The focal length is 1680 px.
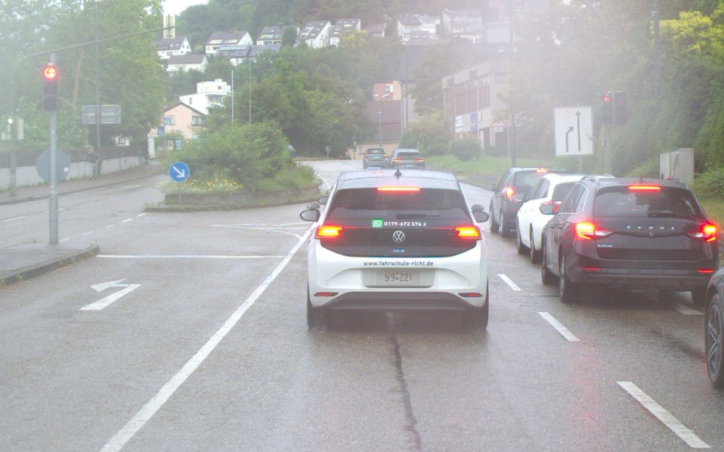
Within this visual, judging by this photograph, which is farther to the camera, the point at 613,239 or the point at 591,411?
the point at 613,239

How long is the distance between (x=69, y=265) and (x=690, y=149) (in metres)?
21.5

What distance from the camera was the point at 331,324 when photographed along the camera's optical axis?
617 inches

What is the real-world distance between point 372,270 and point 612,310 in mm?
4252

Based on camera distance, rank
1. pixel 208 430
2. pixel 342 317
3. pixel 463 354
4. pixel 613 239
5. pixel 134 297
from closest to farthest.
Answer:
1. pixel 208 430
2. pixel 463 354
3. pixel 342 317
4. pixel 613 239
5. pixel 134 297

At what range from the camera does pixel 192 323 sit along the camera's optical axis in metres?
16.9

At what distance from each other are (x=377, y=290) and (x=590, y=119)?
39352 mm

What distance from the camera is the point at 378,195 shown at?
51.5 ft

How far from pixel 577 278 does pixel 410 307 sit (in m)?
4.65

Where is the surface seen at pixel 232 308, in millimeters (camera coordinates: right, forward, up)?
(-1464, 18941, -918)

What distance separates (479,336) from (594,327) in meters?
1.49

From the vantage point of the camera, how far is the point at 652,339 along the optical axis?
15.9 m

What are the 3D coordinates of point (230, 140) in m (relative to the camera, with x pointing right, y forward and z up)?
(-3.99, 50.86, 2.58)

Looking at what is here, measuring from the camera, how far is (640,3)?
66.7 metres

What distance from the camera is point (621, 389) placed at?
12077mm

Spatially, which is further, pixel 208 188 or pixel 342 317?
pixel 208 188

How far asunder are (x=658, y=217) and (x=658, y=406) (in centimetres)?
754

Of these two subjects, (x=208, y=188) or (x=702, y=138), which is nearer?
(x=702, y=138)

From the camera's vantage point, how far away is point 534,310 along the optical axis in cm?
1859

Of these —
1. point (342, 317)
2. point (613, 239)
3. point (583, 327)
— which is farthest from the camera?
point (613, 239)

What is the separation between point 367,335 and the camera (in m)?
15.8

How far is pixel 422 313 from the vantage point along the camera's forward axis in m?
15.6

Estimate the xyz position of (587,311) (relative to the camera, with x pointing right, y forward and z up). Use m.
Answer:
(2.54, 18.88, -0.96)
